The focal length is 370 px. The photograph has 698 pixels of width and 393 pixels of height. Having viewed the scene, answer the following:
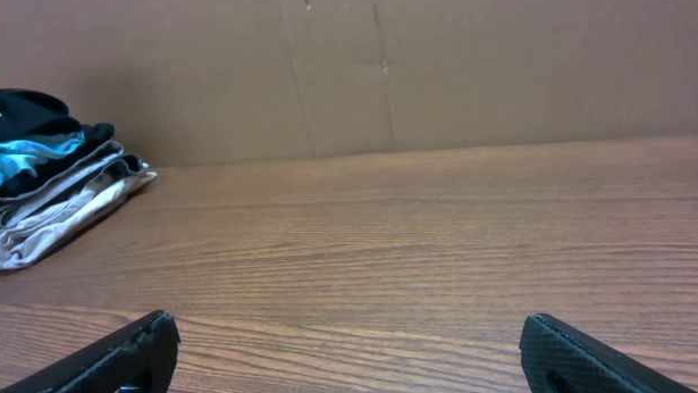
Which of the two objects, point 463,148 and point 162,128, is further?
point 162,128

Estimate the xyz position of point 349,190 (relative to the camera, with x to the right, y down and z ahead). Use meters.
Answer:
(0.000, -0.009, 0.546)

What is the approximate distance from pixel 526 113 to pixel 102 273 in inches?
25.13

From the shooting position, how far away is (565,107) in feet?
1.820

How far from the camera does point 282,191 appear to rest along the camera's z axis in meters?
0.580

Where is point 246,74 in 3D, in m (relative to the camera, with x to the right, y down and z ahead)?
(-0.174, -0.208, 0.626)

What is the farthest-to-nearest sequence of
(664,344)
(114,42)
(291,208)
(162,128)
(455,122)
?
(162,128) > (114,42) > (455,122) > (291,208) > (664,344)

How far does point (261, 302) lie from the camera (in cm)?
36.8

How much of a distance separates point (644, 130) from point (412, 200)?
37.6 cm

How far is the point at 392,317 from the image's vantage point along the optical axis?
32.4 centimetres

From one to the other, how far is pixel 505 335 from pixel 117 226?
561mm

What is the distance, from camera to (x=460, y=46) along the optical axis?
54.3 centimetres

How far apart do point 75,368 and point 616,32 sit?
25.51 inches

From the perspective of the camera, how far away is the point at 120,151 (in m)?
0.621

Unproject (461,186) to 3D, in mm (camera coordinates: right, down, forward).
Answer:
(153, -13, 499)

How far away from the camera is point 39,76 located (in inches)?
28.13

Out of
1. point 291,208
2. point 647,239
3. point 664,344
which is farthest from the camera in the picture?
point 291,208

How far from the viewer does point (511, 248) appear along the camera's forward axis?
1.239 ft

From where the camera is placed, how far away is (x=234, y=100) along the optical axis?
2.151 ft

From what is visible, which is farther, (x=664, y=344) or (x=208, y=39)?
(x=208, y=39)

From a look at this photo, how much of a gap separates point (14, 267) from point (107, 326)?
0.238 meters

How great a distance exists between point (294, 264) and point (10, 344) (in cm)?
29.9

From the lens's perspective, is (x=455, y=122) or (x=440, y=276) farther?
(x=455, y=122)
